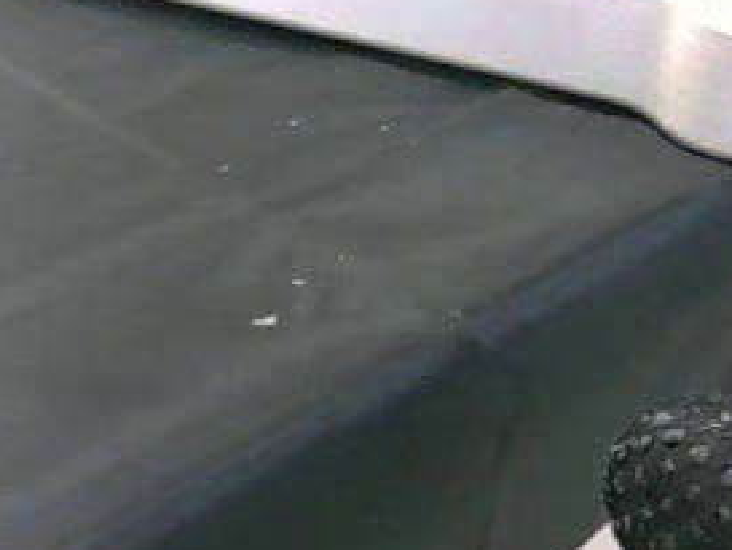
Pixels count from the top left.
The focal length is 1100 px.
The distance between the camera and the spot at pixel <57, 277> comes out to 0.233 metres.
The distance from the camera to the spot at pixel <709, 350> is 0.315 metres.
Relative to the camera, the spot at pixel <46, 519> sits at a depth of 0.175 metres.
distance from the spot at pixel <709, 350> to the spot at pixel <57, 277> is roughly 0.183 metres
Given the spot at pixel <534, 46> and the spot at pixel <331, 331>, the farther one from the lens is the spot at pixel <534, 46>.
